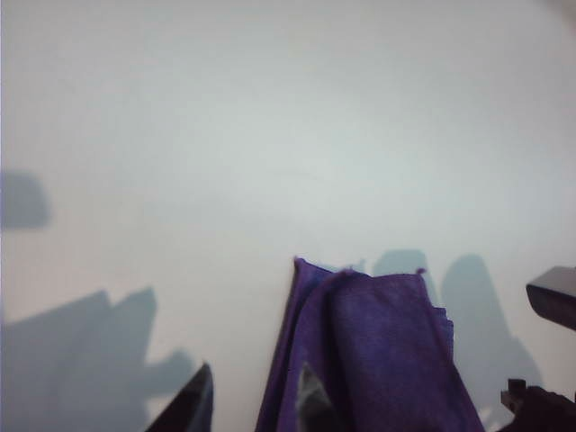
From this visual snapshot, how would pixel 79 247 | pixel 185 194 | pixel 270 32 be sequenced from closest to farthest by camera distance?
pixel 79 247
pixel 185 194
pixel 270 32

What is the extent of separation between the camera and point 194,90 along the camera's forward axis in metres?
0.242

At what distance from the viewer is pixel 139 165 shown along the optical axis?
21.8 cm

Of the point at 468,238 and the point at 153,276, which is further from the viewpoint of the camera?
the point at 468,238

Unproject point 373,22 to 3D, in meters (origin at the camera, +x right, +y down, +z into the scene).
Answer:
(0.064, -0.161, 0.339)

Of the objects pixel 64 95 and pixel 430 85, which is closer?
pixel 64 95

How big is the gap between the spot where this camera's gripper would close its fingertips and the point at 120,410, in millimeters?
136

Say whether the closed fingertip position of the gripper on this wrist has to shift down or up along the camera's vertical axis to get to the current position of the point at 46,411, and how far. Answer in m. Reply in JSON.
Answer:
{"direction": "down", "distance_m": 0.048}

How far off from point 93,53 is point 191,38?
2.29 inches

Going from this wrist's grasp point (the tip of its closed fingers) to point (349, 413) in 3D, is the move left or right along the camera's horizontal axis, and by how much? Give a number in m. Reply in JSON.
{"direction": "right", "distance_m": 0.042}

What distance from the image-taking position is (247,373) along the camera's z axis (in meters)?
0.232

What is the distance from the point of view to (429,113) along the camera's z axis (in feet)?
1.186

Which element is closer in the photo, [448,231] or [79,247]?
[79,247]

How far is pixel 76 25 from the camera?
212 millimetres

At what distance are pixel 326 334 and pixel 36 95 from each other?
203mm

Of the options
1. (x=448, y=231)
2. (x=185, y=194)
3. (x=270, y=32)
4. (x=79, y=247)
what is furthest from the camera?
(x=448, y=231)

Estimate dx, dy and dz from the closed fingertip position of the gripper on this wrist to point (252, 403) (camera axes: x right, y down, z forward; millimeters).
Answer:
(-15, 67, 136)

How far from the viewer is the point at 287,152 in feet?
0.891

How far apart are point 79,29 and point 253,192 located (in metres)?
0.125

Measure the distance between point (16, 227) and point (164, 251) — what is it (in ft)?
0.217

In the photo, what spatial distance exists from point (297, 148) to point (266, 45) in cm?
7.2

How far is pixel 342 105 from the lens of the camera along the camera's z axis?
1.002 ft

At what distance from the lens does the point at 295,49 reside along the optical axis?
0.289 meters

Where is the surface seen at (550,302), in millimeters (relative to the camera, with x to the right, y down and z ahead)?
(135, 46, 218)

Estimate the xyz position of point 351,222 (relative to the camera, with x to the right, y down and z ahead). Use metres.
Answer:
(0.040, 0.004, 0.292)

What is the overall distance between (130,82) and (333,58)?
153 mm

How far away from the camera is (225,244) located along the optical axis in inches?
9.34
